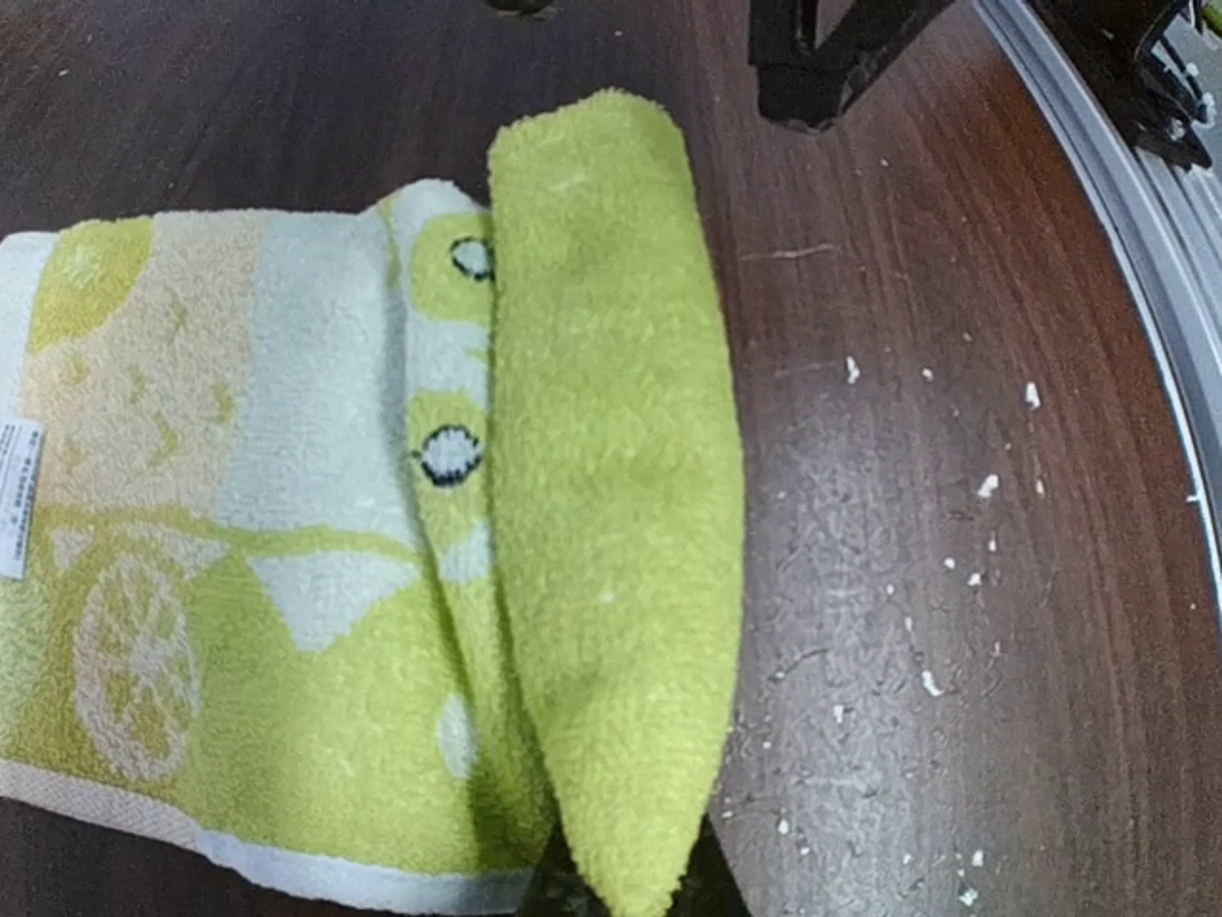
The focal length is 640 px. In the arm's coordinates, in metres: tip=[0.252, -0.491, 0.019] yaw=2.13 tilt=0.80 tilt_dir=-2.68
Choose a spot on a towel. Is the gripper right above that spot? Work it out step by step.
Towel: pixel (371, 539)
Going straight down, the gripper lands at: (634, 811)
Error right in the picture ≈ -0.041 m
Error up in the picture ≈ 0.040 m
Picture right, in the arm's axes = (cos(yaw), sin(yaw)) = (cos(2.13), sin(2.13)) = (-0.531, 0.848)
Picture up, in the arm's axes = (-sin(yaw), cos(yaw)) = (-0.848, -0.531)
Move = error right * picture right + error up * picture up = -0.041 * (-0.531, 0.848) + 0.040 * (-0.848, -0.531) = (-0.012, -0.056) m
Target = tip + move = (0.252, -0.491) + (-0.012, -0.056) = (0.240, -0.547) m
Distance to move = sqrt((-0.012)^2 + (-0.056)^2) = 0.057 m
Lined up (within 0.02 m)? 0.057 >= 0.02, so no
